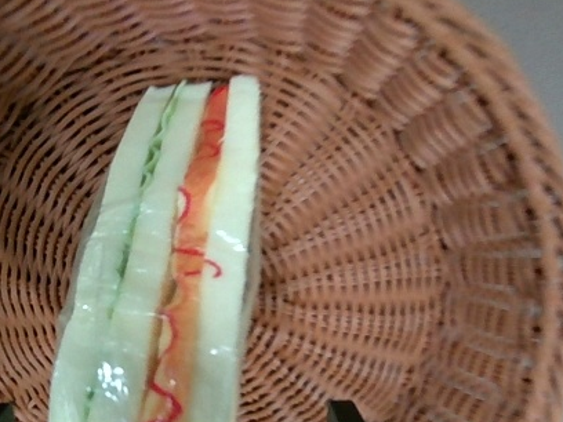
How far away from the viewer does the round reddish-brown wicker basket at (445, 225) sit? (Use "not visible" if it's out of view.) 228 mm
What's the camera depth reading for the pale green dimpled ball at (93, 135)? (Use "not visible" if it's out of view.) not visible
